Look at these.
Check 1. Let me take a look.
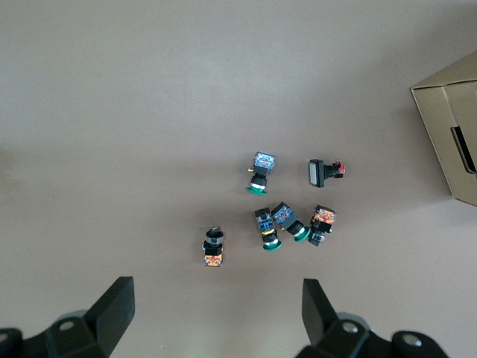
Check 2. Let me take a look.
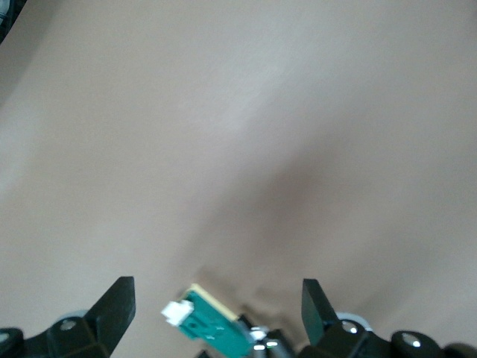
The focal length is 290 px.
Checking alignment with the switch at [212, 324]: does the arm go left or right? left
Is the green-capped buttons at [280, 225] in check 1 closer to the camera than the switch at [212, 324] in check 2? no
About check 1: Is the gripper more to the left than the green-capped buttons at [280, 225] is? yes
